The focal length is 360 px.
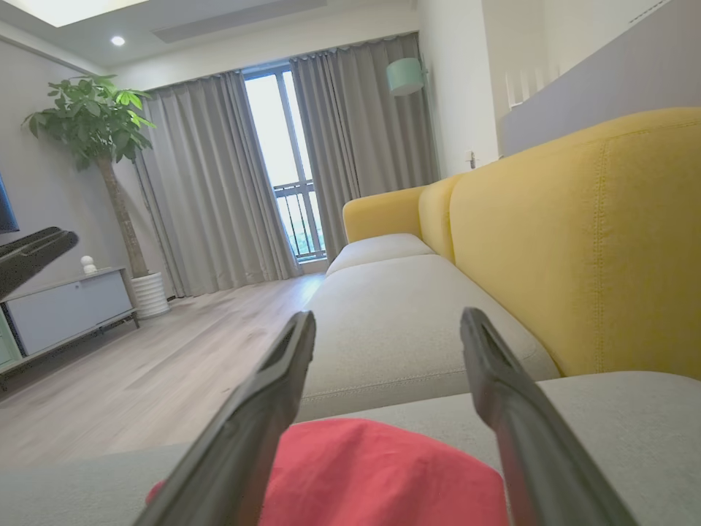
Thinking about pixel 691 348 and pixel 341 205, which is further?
pixel 341 205

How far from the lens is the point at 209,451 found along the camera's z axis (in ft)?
0.21

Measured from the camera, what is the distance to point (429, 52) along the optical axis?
299.8 cm

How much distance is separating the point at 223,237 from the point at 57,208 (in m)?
1.33

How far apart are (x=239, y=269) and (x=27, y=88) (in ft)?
6.85

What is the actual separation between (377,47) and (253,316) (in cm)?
268.4

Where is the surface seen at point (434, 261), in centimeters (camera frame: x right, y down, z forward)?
(31.3, -0.4, 132.9)

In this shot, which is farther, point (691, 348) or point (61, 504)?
point (691, 348)

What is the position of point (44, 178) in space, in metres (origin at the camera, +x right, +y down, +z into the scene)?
(-2.212, -0.606, 2.782)

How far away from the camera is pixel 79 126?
2.85 metres

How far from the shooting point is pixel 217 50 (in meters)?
3.54

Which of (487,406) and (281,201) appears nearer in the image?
(487,406)

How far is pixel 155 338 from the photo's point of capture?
247.5cm

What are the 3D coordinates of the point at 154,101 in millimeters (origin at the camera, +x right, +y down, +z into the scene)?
(-1876, -1548, 3717)

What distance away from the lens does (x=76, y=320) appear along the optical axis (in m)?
2.35

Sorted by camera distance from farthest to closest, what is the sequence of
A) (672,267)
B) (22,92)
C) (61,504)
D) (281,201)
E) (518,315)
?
(281,201)
(22,92)
(518,315)
(672,267)
(61,504)

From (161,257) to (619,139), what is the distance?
4.09m

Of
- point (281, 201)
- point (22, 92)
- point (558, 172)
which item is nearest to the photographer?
point (558, 172)

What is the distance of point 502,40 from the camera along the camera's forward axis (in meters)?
1.61

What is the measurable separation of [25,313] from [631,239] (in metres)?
2.67

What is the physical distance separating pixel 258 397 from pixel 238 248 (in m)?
3.92

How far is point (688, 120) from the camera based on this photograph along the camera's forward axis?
0.45m

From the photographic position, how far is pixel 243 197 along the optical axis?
374.4 cm
